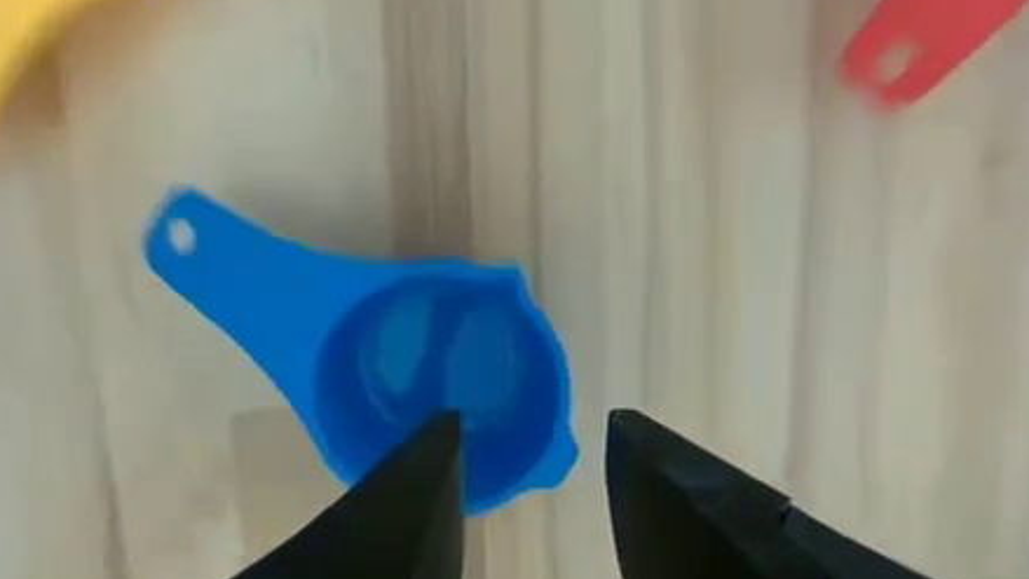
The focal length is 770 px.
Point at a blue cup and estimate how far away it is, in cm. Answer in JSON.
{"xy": [434, 376], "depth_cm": 26.2}
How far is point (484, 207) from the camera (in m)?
0.267
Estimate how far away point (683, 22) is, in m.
0.255
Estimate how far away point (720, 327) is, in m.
0.277
